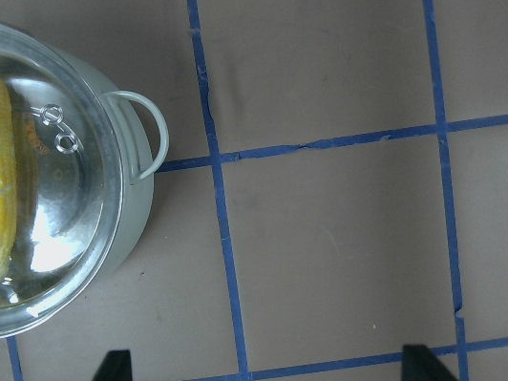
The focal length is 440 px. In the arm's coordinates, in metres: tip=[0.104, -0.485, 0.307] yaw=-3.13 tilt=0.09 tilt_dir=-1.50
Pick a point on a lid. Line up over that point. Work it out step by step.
Lid: pixel (24, 177)
Where the gripper would land: (245, 246)
Gap right in the picture ≈ -0.199 m
Gap up in the picture ≈ 0.075 m
Picture right, in the arm's axes = (cos(yaw), sin(yaw)) = (cos(-3.13), sin(-3.13)) = (-1.000, -0.012)
Picture up, in the arm's axes = (-sin(yaw), cos(yaw)) = (0.012, -1.000)
Move = gap right · picture right + gap up · picture up = -0.199 · (-1.000, -0.012) + 0.075 · (0.012, -1.000) = (0.200, -0.073) m
Goal = tip + move = (0.104, -0.485) + (0.200, -0.073) = (0.304, -0.558) m
Distance to move = √(0.200² + (-0.073)²) = 0.213 m
Lined up before moving (within 0.02 m)? 0.213 ≥ 0.02, so no
